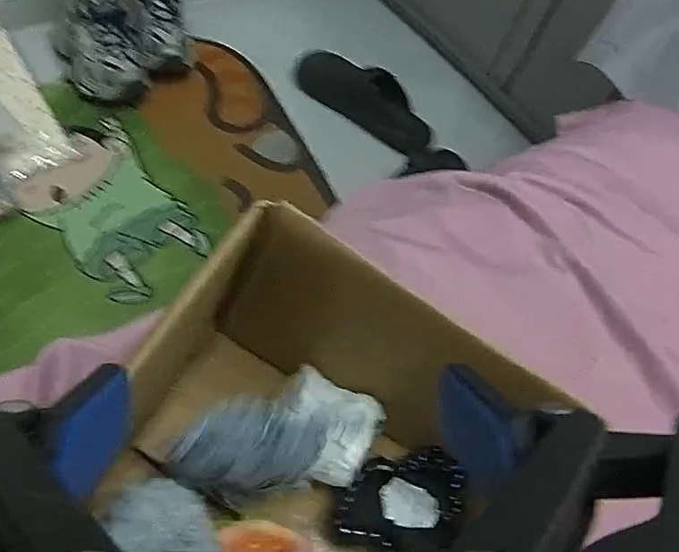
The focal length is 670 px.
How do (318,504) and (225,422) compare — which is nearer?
(225,422)

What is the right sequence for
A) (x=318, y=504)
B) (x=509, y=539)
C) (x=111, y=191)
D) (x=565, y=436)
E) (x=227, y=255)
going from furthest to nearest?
(x=111, y=191), (x=318, y=504), (x=227, y=255), (x=565, y=436), (x=509, y=539)

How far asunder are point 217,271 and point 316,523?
11.8 cm

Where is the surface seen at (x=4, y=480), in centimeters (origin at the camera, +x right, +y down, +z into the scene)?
(-4.2, 2.7, 7.4)

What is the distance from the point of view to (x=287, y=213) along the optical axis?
0.237 metres

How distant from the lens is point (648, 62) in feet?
2.425

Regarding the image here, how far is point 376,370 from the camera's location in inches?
10.78

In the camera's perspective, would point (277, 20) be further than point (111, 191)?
Yes

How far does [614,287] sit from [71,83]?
923mm

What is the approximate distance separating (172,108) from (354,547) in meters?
0.933

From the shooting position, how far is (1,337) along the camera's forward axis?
0.723 meters

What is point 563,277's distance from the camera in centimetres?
40.9

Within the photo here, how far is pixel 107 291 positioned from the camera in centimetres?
81.4

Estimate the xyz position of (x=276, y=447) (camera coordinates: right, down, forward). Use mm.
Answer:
(-24, 66, 250)

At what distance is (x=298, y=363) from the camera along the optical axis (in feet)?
0.955

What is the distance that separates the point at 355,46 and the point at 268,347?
1190 mm

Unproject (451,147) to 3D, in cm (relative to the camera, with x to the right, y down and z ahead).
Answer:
(21.8, -24.3, 125.2)

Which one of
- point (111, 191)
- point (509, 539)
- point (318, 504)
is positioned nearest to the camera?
point (509, 539)

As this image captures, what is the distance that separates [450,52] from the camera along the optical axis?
143.6 cm

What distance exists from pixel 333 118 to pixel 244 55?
220 millimetres

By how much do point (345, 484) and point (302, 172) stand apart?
0.841 meters

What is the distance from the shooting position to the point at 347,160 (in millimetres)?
1120

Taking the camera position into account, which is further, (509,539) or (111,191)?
(111,191)
